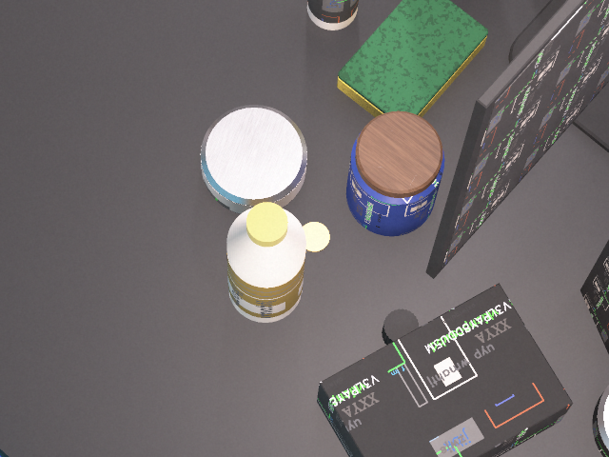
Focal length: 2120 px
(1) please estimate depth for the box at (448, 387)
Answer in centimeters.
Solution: 160 centimetres
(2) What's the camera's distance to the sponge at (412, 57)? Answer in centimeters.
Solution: 172 centimetres
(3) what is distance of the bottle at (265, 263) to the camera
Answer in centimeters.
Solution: 155 centimetres
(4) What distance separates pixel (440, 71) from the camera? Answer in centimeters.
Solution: 172 centimetres
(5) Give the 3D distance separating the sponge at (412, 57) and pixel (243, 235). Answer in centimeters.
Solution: 26 centimetres
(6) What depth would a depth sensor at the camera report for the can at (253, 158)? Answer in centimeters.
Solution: 168 centimetres
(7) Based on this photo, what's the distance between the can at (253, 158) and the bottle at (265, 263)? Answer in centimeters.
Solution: 16 centimetres
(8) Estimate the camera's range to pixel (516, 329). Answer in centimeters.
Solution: 161 centimetres
